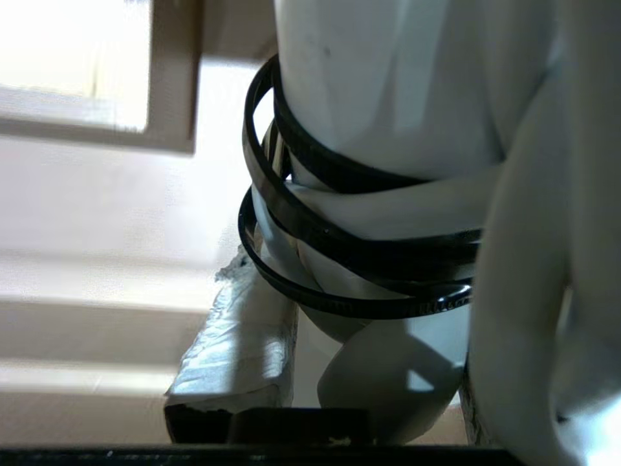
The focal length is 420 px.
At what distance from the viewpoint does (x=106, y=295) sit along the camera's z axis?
0.36 meters

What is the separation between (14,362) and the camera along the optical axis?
0.32 meters

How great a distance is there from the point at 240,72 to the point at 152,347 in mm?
238

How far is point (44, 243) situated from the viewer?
1.156ft

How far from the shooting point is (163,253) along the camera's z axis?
1.185 feet

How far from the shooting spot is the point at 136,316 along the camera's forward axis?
0.36 metres

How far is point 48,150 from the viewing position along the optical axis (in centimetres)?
33.9

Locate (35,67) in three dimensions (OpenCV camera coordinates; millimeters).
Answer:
(-214, -129, 331)

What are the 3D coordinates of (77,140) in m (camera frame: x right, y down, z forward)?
(-0.186, -0.074, 0.340)

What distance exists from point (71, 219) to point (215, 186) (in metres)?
0.12

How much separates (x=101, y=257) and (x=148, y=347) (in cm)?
8.6

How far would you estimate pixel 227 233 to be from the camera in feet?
1.19

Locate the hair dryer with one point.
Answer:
(395,123)

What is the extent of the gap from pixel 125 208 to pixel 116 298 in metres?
0.08

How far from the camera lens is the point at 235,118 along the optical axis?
1.146ft
